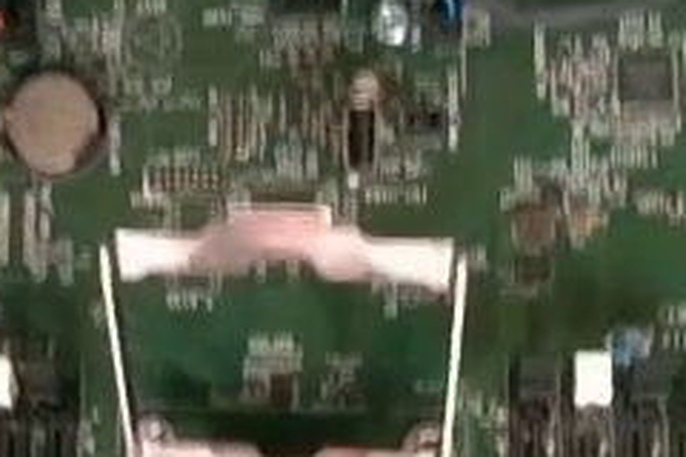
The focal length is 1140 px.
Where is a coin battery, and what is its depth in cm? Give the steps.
Pixel: (55, 121)
Opposite edges: (51, 64), (51, 178)
Apparent span = 178 - 64 = 114 px
Physical span: about 2.5 cm
Depth = focal length * physical span / apparent span = 1140 * 2.5 / 114 = 25.0 cm
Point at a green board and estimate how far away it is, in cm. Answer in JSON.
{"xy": [664, 187], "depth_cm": 22.7}
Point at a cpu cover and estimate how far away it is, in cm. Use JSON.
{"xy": [275, 235], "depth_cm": 23.2}
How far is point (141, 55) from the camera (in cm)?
24.4
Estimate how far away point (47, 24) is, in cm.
24.7
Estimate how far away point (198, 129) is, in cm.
24.0
